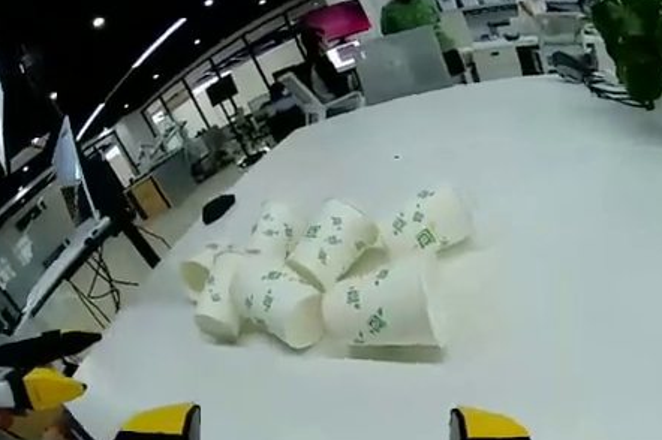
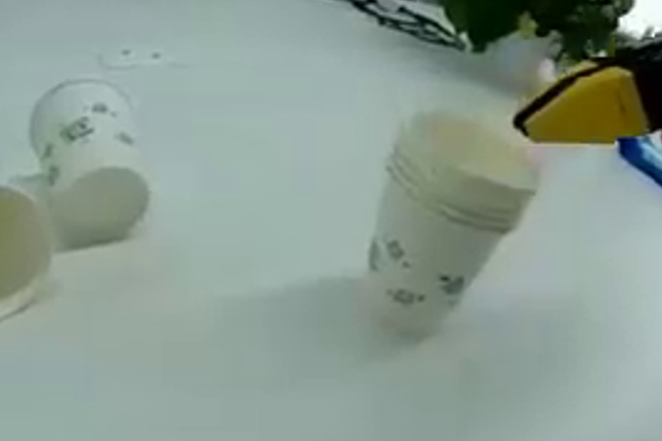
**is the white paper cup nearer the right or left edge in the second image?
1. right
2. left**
1

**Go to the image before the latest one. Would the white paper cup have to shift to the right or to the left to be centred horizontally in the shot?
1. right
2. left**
2

